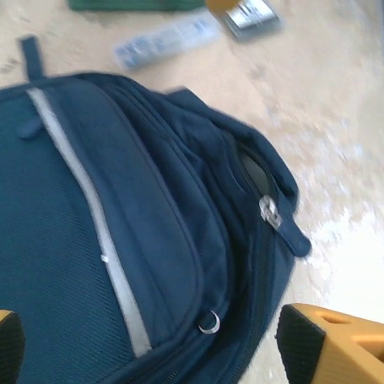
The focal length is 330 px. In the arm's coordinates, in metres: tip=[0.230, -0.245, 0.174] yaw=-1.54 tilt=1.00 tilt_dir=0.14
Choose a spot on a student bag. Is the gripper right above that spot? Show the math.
Student bag: at (89, 236)
Going straight down, the gripper lands at: (177, 356)
Error right in the image ~ -0.054 m
Error up in the image ~ 0.072 m
Image right, in the arm's axes = (cos(yaw), sin(yaw)) = (cos(-1.54), sin(-1.54)) = (0.031, -1.000)
Image up, in the arm's axes = (-sin(yaw), cos(yaw)) = (1.000, 0.031)
Move = error right * image right + error up * image up = -0.054 * (0.031, -1.000) + 0.072 * (1.000, 0.031) = (0.070, 0.056) m
Goal = tip + move = (0.230, -0.245) + (0.070, 0.056) = (0.300, -0.189) m
Length of the move = sqrt(0.070**2 + 0.056**2) = 0.090 m
Lined up (within 0.02 m)? 0.090 >= 0.02, so no
